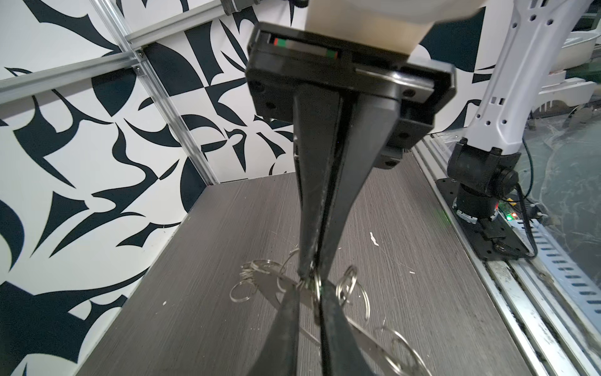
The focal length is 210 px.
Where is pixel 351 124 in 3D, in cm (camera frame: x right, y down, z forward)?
(1.9, -2.3, 9.3)

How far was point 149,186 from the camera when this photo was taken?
600 millimetres

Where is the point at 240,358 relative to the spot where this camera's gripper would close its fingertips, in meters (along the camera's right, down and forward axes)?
(-0.106, 0.214, 0.238)

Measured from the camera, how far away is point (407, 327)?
1.008 feet

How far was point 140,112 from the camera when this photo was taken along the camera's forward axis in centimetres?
60.2

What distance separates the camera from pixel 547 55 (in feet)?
0.863

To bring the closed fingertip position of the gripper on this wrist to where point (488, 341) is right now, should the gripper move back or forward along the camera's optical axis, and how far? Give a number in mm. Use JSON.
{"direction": "forward", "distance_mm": 180}

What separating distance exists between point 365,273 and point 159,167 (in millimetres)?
645

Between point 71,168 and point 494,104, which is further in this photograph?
point 71,168

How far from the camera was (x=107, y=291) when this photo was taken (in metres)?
0.470

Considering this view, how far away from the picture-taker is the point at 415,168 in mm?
564

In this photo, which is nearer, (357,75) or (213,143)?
(357,75)

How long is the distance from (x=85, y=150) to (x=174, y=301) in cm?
37.1

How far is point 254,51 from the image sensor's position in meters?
0.094

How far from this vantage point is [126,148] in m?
0.553

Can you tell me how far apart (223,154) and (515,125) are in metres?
0.769

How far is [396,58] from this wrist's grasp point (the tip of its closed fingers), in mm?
111

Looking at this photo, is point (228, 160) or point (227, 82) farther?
point (228, 160)

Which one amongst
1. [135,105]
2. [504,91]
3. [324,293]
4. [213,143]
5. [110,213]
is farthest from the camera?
[213,143]

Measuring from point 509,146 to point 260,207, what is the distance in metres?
0.538

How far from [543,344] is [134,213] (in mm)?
811

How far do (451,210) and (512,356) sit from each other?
0.745ft

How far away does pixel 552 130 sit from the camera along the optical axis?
1.755 ft

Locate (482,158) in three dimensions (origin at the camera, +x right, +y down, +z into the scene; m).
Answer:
(0.272, -0.031, 0.326)

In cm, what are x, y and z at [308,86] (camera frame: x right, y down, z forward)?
(0.0, -3.8, 9.3)

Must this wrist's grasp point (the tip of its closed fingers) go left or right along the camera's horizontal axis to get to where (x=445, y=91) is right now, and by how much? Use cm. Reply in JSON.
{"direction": "right", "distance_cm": 6.7}

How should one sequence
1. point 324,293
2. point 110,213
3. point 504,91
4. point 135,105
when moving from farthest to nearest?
1. point 135,105
2. point 110,213
3. point 504,91
4. point 324,293
